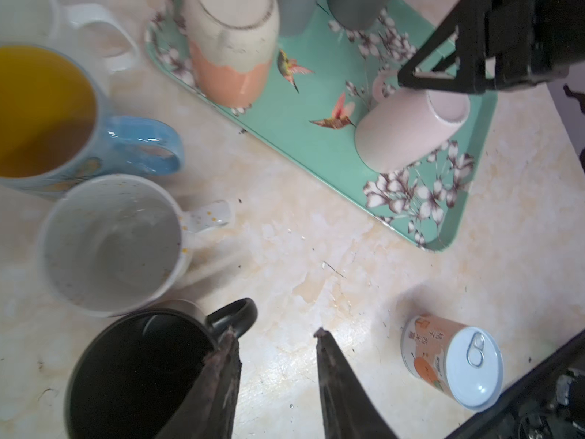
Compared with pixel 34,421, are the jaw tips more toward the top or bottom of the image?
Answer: Top.
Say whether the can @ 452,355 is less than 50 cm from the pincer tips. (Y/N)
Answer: Y.
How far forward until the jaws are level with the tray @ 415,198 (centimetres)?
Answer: Approx. 24.2 cm.
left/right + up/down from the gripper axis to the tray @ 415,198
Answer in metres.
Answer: Right: 0.197 m, down: 0.051 m.
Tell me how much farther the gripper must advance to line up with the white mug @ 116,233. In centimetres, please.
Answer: Approx. 15.0 cm.
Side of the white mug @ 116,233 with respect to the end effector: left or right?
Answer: Left.
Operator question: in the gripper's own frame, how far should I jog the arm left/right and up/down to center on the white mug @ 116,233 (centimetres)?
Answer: Left: 15.7 cm, down: 4.3 cm.
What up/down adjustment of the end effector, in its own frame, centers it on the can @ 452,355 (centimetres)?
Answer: Down: 14.8 cm.
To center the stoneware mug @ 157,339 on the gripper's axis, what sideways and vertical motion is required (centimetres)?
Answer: Left: 11.2 cm, down: 12.5 cm.
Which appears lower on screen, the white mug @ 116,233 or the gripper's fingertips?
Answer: The gripper's fingertips.
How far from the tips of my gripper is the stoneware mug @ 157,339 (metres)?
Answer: Approx. 0.195 m.
